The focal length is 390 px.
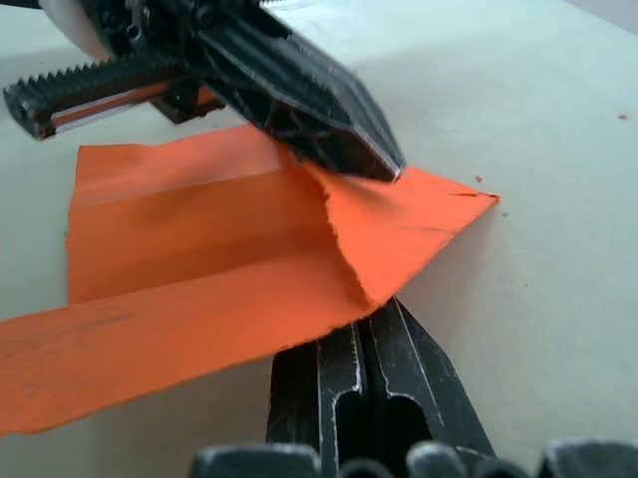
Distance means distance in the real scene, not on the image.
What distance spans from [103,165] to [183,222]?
0.055 meters

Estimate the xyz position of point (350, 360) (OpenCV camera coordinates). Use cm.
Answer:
(0.5, 2.0, 6.3)

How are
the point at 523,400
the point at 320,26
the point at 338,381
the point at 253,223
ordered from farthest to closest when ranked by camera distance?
the point at 320,26 > the point at 253,223 > the point at 523,400 > the point at 338,381

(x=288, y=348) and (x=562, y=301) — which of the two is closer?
(x=288, y=348)

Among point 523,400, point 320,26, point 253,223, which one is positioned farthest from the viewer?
point 320,26

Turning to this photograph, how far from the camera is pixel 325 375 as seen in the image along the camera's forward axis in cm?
6.1

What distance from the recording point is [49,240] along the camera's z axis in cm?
13.6

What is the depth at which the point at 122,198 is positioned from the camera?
5.32 inches

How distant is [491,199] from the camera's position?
0.134 metres

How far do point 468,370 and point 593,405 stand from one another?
3.0cm

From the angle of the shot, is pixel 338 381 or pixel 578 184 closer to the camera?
pixel 338 381

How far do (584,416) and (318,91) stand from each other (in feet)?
0.345

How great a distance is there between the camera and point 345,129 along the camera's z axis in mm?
103

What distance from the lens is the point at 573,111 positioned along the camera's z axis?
0.167m

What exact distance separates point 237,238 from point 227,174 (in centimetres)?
3.3

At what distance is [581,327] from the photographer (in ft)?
0.349

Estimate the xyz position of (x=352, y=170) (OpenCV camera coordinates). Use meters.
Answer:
(0.010, -0.019, 0.113)

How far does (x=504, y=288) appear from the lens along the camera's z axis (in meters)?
0.114

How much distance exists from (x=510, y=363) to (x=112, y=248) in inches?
4.76

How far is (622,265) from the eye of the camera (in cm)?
11.9

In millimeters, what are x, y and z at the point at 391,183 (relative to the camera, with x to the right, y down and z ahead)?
(20, -15, 109)

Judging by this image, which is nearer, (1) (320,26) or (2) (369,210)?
(2) (369,210)

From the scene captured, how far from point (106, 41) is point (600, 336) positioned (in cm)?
17.2
